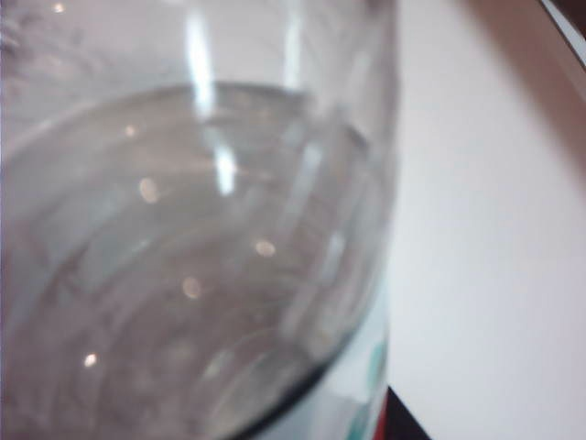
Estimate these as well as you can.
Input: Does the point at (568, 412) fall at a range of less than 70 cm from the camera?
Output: yes
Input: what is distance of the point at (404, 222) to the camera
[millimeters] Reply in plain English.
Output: The point at (404, 222) is at a depth of 338 mm.
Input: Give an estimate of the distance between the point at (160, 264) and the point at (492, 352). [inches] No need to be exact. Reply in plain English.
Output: The distance separating the point at (160, 264) and the point at (492, 352) is roughly 12 in.
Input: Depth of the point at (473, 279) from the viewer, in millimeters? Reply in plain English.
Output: Measured from the camera, the point at (473, 279) is 353 mm away.
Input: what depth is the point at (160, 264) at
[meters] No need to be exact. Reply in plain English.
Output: Seen from the camera, the point at (160, 264) lies at a depth of 0.40 m.
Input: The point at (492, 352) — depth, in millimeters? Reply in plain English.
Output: The z-distance from the camera to the point at (492, 352) is 346 mm.
